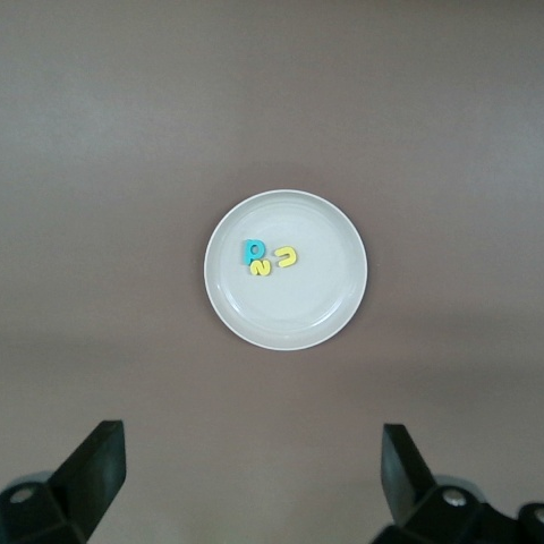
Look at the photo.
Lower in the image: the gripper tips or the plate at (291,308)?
In the image, the gripper tips appear lower than the plate at (291,308).
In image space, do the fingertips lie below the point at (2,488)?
No.
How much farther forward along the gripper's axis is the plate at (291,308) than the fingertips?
Estimated 0.396 meters.
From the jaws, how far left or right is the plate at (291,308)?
0.022 meters right, roughly.
